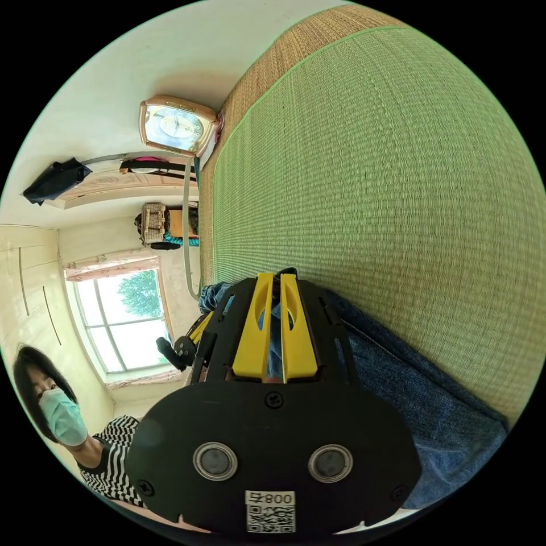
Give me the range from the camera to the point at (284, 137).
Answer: 21.3 cm.
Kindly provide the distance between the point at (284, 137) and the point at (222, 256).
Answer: 41.8 cm.
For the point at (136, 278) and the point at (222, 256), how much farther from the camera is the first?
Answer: 187.8 cm.
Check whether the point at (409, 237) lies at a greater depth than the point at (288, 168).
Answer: No.
